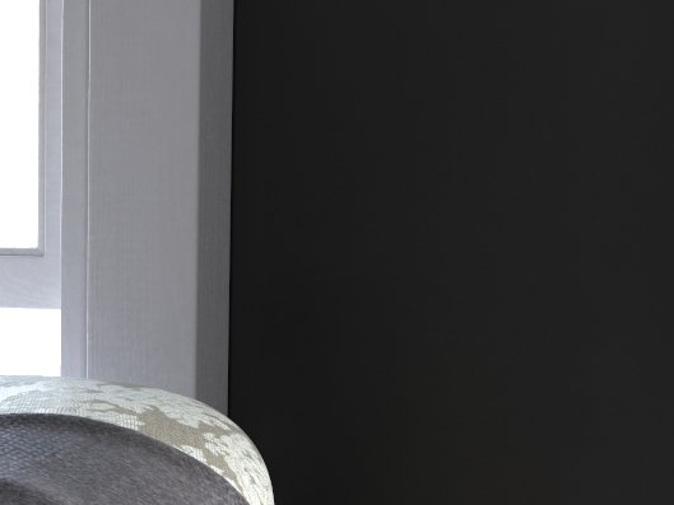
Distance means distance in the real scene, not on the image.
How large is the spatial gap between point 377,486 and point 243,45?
743mm

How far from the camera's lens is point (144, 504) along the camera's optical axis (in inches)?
29.5

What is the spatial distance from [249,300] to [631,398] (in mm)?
633

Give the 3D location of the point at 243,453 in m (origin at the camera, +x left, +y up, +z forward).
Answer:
(0.08, -0.17, 0.95)

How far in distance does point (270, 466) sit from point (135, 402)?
0.89 metres

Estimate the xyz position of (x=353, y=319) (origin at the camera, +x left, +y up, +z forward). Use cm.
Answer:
(-3, -11, 181)

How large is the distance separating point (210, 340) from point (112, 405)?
84cm

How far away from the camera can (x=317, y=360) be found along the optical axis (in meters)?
1.83

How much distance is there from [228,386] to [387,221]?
1.24 feet

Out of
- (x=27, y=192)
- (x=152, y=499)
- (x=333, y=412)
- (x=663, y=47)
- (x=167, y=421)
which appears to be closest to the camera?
(x=152, y=499)

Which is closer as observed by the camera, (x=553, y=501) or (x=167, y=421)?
(x=167, y=421)

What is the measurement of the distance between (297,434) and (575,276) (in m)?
0.52

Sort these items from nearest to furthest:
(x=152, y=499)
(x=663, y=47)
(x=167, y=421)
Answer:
(x=152, y=499) → (x=167, y=421) → (x=663, y=47)

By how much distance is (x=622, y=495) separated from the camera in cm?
168

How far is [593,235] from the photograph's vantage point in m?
1.71

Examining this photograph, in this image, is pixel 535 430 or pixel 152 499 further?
pixel 535 430

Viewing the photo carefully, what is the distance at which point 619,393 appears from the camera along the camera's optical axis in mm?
1689

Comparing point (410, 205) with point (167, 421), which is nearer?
point (167, 421)

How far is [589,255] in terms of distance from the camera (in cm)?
171

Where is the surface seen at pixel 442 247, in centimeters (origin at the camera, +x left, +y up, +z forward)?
(-17, 1, 177)

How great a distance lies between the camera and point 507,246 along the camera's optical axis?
175 cm

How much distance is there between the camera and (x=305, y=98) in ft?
6.05

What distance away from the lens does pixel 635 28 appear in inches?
67.1
